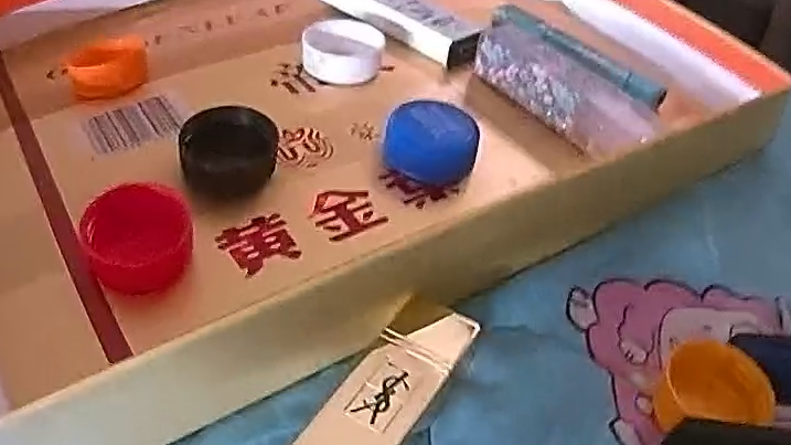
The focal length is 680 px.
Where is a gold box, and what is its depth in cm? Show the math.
Pixel: (375, 422)
Edges: (333, 394), (402, 440)
Apparent size = √((402 - 333)² + (440 - 394)²) = 83 px
Actual size ≈ 1.7 cm
Depth = focal length × actual size / apparent size = 680 × 1.7 / 83 = 13.9 cm
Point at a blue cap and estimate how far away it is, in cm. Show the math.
Pixel: (433, 139)
Edges: (385, 130), (477, 153)
Apparent size = √((477 - 385)² + (153 - 130)²) = 95 px
Actual size ≈ 2.9 cm
Depth = focal length × actual size / apparent size = 680 × 2.9 / 95 = 20.8 cm
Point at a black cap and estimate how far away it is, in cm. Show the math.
Pixel: (228, 151)
Edges: (178, 155), (277, 155)
Apparent size = 277 - 178 = 99 px
Actual size ≈ 2.9 cm
Depth = focal length × actual size / apparent size = 680 × 2.9 / 99 = 19.9 cm
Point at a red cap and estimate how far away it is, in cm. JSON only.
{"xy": [137, 236], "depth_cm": 17.4}
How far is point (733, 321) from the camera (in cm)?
17.9
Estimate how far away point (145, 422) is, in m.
0.132
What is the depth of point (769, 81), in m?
0.234
